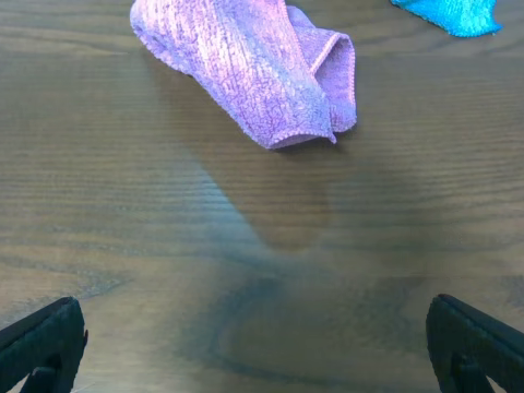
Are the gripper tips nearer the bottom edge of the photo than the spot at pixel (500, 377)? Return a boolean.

False.

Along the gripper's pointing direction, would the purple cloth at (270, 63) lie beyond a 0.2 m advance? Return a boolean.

False

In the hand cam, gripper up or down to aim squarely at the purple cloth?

Up.

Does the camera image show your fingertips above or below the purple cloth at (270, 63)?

Below.

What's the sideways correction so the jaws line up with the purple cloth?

Right: 0.011 m.

